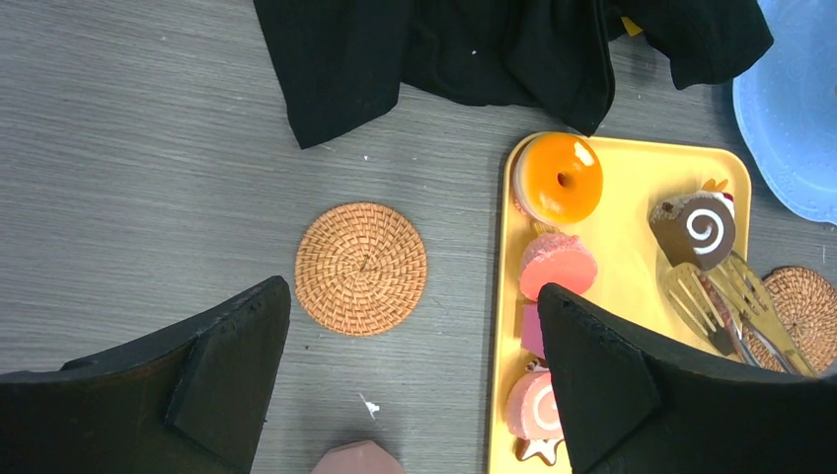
Input: Taking the camera as the origin, where is the pink round sweet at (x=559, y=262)? Express it as x, y, z in cm along x forward, y left, z up.
Output: (29.8, -9.9, -1.6)
